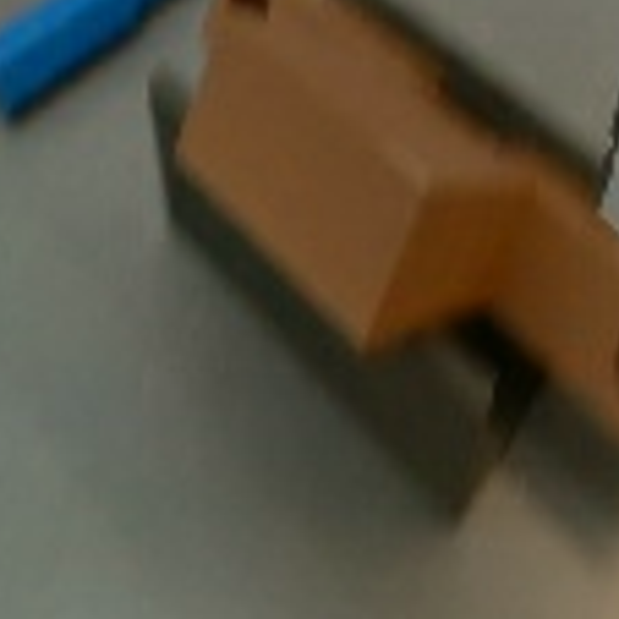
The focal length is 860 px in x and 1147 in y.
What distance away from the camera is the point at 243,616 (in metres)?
0.231

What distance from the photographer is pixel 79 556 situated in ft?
0.783

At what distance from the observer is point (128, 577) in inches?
9.29

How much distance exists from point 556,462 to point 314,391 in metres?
0.072

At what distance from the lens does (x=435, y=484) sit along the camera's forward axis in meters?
0.237

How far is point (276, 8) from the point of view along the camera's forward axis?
0.885 ft

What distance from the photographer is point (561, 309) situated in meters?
0.228

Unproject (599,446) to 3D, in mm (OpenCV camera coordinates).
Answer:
(85, 30, 250)

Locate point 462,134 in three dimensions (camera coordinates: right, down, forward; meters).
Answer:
(0.041, -0.035, 0.224)

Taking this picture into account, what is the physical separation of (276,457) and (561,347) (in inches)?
3.26

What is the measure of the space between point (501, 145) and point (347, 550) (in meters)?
0.104

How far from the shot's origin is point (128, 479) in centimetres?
24.8

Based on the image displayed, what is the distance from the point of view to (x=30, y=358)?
26.5 cm

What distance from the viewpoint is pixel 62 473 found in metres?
0.249

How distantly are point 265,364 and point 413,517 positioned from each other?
56 millimetres

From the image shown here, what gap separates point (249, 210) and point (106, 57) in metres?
0.151

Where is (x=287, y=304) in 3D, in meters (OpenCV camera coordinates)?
(-0.006, -0.002, 0.250)

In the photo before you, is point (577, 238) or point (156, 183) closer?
point (577, 238)
